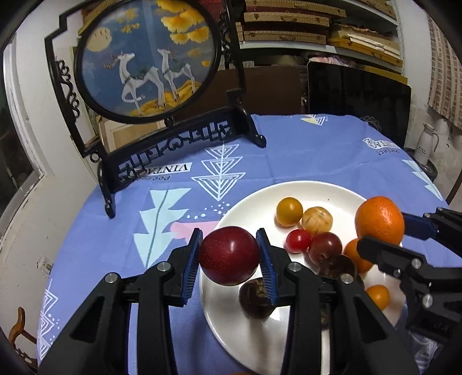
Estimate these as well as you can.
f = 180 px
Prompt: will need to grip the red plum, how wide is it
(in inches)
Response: 1.4 in

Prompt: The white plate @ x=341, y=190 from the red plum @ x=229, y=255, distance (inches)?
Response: 8.5 in

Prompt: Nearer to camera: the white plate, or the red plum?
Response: The red plum

